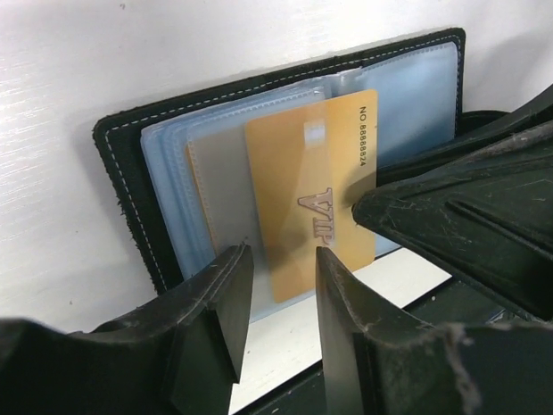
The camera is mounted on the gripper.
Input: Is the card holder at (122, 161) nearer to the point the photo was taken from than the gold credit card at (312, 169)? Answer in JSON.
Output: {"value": true}
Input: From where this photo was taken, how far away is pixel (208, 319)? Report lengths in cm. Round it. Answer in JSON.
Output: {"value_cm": 8}
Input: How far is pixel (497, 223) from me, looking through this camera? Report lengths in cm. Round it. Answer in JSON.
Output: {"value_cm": 13}
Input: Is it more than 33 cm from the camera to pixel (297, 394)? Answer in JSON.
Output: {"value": false}
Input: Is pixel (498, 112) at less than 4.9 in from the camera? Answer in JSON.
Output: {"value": false}
